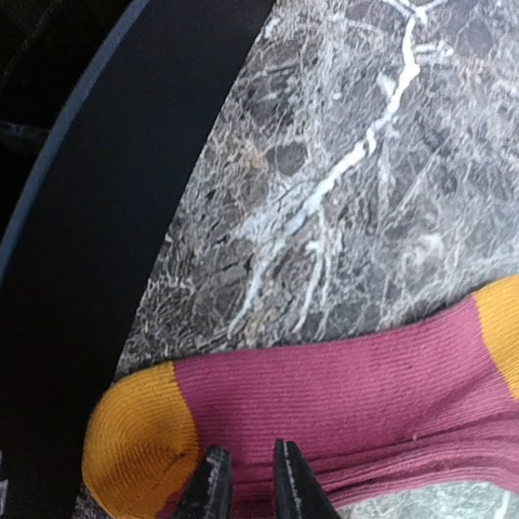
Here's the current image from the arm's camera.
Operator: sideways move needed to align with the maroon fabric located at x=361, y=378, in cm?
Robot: 3.8 cm to the right
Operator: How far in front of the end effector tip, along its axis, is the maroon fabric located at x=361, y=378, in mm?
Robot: 30 mm
